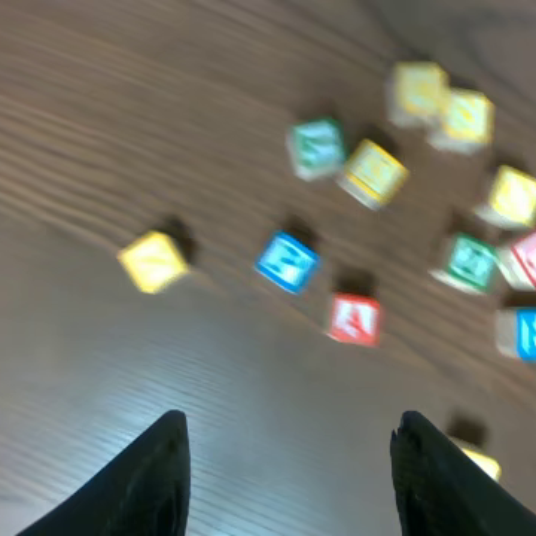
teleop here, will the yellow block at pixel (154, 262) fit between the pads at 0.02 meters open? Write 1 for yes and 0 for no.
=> 0
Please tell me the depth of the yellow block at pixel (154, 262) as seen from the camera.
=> 0.31 meters
